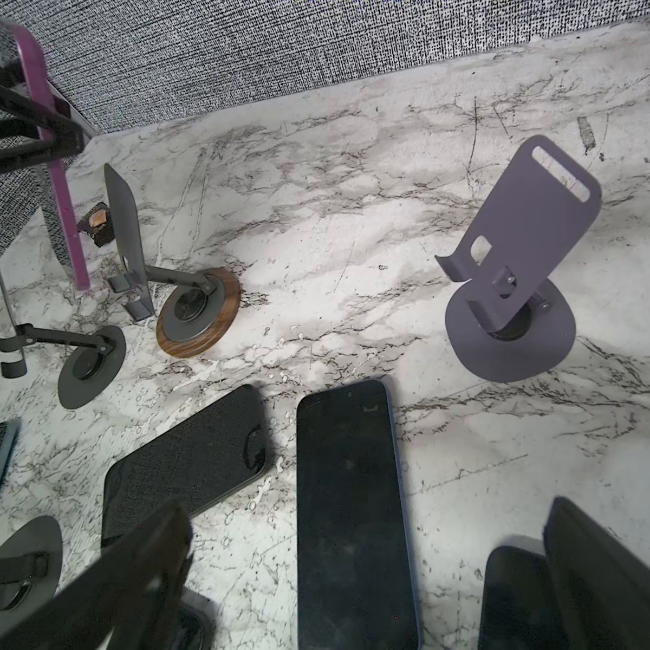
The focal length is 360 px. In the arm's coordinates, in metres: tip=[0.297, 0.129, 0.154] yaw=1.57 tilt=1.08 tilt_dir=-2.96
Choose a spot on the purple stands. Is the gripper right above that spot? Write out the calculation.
Purple stands: pixel (534, 208)
Spot straight below the gripper: (451, 552)
Offset right in the image: about 0.071 m
Offset up in the image: about 0.137 m
Image right, in the arm's axes = (cos(yaw), sin(yaw)) = (cos(1.57), sin(1.57)) = (0.001, 1.000)
Image up, in the arm's axes = (-sin(yaw), cos(yaw)) = (-1.000, 0.001)
Move = offset right * image right + offset up * image up = 0.071 * (0.001, 1.000) + 0.137 * (-1.000, 0.001) = (-0.137, 0.071) m
New position = tip + move = (0.297, 0.129) + (-0.137, 0.071) = (0.160, 0.200) m
Length of the move = sqrt((-0.137)^2 + 0.071^2) = 0.154 m
Lined up (within 0.02 m)? 0.154 >= 0.02, so no
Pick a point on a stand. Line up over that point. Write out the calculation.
Stand: pixel (194, 311)
Spot straight below the gripper: (451, 552)
Offset right in the image: about -0.232 m
Offset up in the image: about 0.193 m
Image right, in the arm's axes = (cos(yaw), sin(yaw)) = (cos(1.57), sin(1.57)) = (0.001, 1.000)
Image up, in the arm's axes = (-sin(yaw), cos(yaw)) = (-1.000, 0.001)
Move = offset right * image right + offset up * image up = -0.232 * (0.001, 1.000) + 0.193 * (-1.000, 0.001) = (-0.193, -0.232) m
New position = tip + move = (0.297, 0.129) + (-0.193, -0.232) = (0.104, -0.103) m
Length of the move = sqrt((-0.193)^2 + (-0.232)^2) = 0.302 m
Lined up before the move (within 0.02 m)? 0.302 >= 0.02, so no
